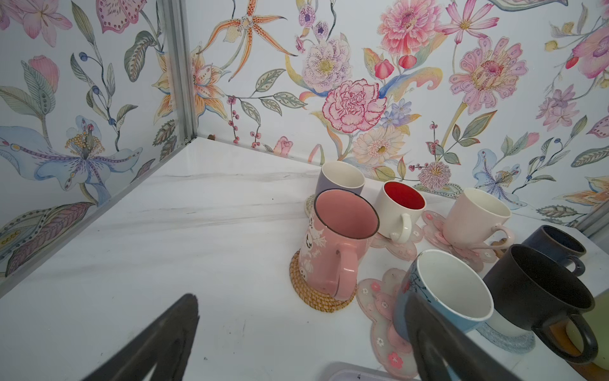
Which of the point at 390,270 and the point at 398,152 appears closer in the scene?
the point at 390,270

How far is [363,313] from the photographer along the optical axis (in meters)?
0.31

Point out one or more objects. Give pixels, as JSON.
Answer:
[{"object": "light green mug", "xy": [603, 329]}]

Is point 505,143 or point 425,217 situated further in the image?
point 505,143

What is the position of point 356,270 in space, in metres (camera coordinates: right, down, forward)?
(0.056, 0.083, 0.221)

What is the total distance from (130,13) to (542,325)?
2.608 feet

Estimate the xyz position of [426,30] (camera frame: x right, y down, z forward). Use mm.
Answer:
(273, -316, 465)

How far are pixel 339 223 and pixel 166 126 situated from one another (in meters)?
0.51

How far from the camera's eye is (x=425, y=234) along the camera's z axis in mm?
463

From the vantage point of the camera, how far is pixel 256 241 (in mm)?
366

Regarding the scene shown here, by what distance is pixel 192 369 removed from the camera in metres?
0.23

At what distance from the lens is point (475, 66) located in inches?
19.19

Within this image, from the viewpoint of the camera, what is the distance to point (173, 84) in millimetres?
546

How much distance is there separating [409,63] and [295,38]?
0.893ft

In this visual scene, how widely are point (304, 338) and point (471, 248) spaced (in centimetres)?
38.3

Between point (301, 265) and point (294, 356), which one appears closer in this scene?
point (294, 356)

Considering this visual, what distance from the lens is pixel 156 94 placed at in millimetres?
500

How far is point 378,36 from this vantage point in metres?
0.48
